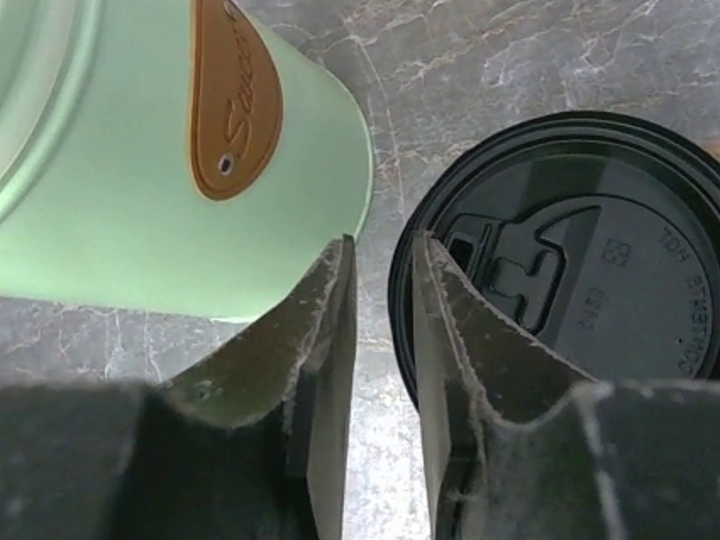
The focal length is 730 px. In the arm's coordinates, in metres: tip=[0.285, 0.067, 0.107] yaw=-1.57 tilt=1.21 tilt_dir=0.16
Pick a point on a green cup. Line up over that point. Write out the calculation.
Green cup: pixel (138, 176)
Where the gripper would land: (503, 304)
Offset right in the image ≈ -0.054 m
Offset up in the image ≈ 0.019 m
Image right, in the arm's axes = (cos(yaw), sin(yaw)) = (cos(-1.57), sin(-1.57)) = (0.001, -1.000)
Image up, in the arm's axes = (-sin(yaw), cos(yaw)) = (1.000, 0.001)
Move = offset right · image right + offset up · image up = -0.054 · (0.001, -1.000) + 0.019 · (1.000, 0.001) = (0.019, 0.054) m
Target = tip + move = (0.285, 0.067) + (0.019, 0.054) = (0.304, 0.121) m
Distance to move = √(0.019² + 0.054²) = 0.057 m
Lined up before moving (within 0.02 m)? 0.057 ≥ 0.02, so no
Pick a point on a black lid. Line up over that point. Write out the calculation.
Black lid: pixel (607, 236)
Where the gripper would land: (503, 304)
Offset right in the image ≈ 0.041 m
Offset up in the image ≈ 0.007 m
Image right, in the arm's axes = (cos(yaw), sin(yaw)) = (cos(-1.57), sin(-1.57)) = (0.001, -1.000)
Image up, in the arm's axes = (-sin(yaw), cos(yaw)) = (1.000, 0.001)
Move = offset right · image right + offset up · image up = 0.041 · (0.001, -1.000) + 0.007 · (1.000, 0.001) = (0.007, -0.041) m
Target = tip + move = (0.285, 0.067) + (0.007, -0.041) = (0.292, 0.026) m
Distance to move = √(0.007² + (-0.041)²) = 0.042 m
Lined up before moving (within 0.02 m)? 0.042 ≥ 0.02, so no
